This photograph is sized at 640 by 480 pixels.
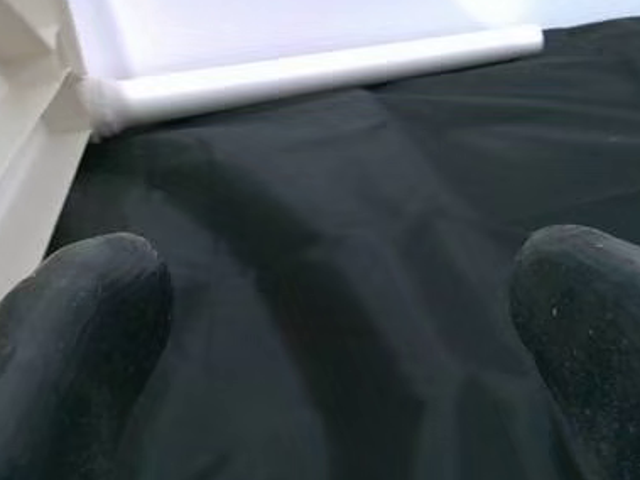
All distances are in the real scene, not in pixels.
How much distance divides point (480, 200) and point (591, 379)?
27.3cm

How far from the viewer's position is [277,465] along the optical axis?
22.3 centimetres

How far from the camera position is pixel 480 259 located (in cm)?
30.4

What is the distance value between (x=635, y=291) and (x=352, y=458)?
16.0 cm

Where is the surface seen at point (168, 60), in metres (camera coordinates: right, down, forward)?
(-0.126, -0.149, 0.558)

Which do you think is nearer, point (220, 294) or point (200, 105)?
point (220, 294)

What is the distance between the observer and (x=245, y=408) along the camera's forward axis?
0.805 feet

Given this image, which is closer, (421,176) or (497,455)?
(497,455)

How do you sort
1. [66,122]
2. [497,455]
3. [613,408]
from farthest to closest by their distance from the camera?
[66,122] > [497,455] > [613,408]

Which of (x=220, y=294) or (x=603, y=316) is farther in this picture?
(x=220, y=294)

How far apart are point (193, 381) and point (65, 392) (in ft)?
0.661

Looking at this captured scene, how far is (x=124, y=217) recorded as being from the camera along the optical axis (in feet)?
1.256

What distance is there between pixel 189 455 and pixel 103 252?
0.162 m

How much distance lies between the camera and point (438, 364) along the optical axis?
0.250 metres

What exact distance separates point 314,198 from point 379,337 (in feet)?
0.404

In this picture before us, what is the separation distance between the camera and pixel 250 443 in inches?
9.11

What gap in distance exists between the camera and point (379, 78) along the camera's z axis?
52.1cm

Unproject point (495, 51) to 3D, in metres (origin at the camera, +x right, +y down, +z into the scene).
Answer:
(0.134, -0.144, 0.523)

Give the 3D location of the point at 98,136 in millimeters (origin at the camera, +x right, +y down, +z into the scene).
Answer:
(-161, -76, 488)

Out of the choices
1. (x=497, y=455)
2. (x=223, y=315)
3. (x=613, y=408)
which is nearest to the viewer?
(x=613, y=408)

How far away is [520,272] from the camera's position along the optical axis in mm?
101

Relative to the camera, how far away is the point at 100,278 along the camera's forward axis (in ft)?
0.258

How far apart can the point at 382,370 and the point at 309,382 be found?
0.087ft
